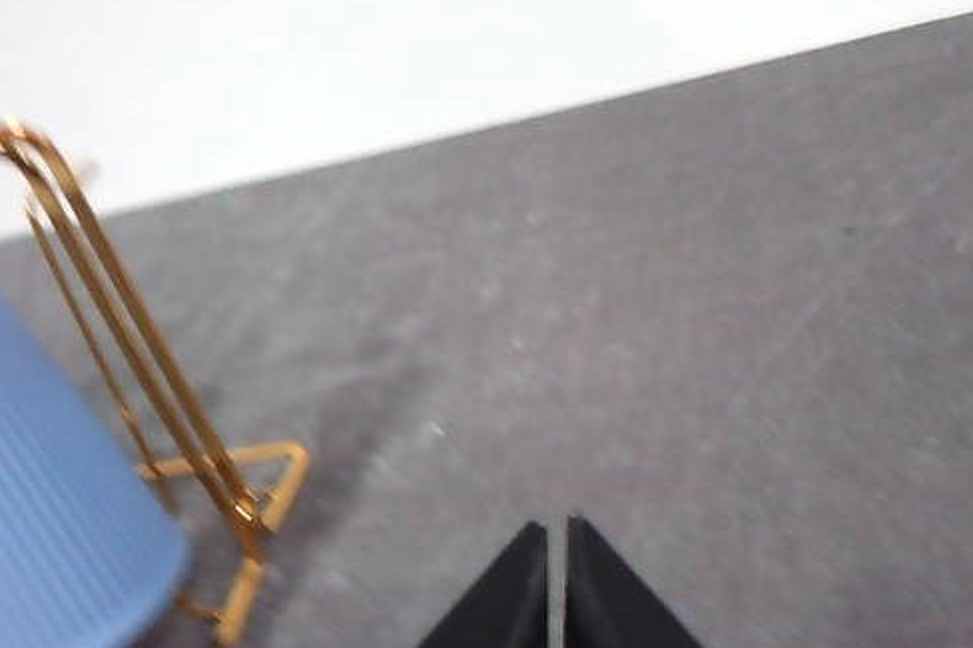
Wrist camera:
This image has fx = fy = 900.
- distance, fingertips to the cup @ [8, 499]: 193 millimetres
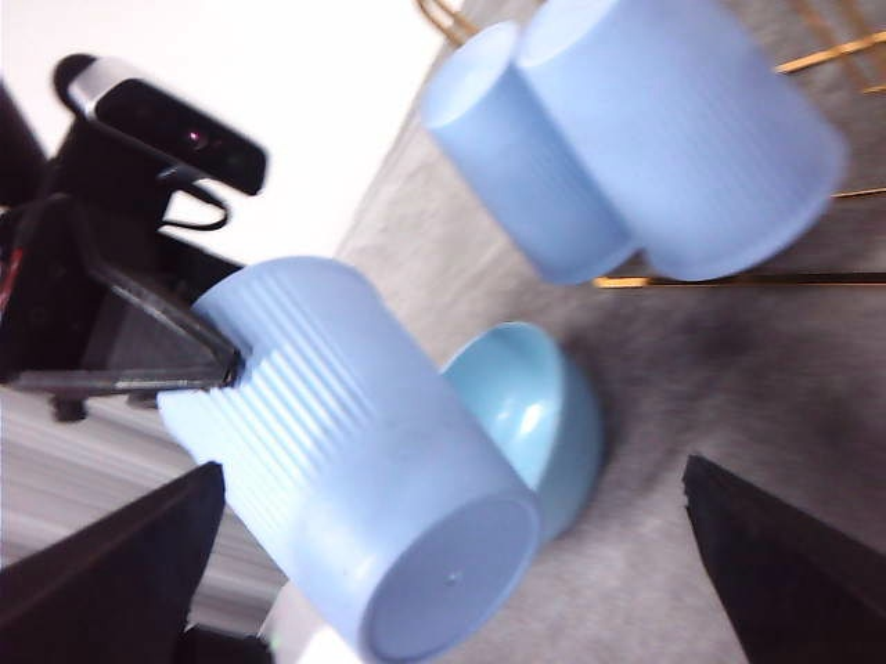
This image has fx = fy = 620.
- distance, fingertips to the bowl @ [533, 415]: 222 millimetres
